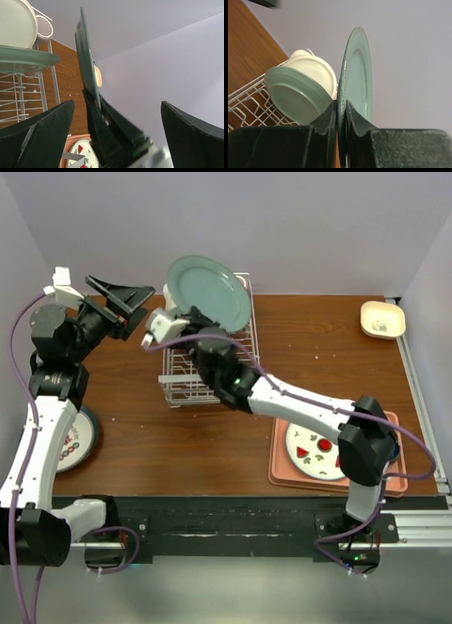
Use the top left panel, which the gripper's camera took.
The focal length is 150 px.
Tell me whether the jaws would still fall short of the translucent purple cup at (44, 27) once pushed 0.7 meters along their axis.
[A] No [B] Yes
A
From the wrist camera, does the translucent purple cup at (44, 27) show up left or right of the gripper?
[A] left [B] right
A
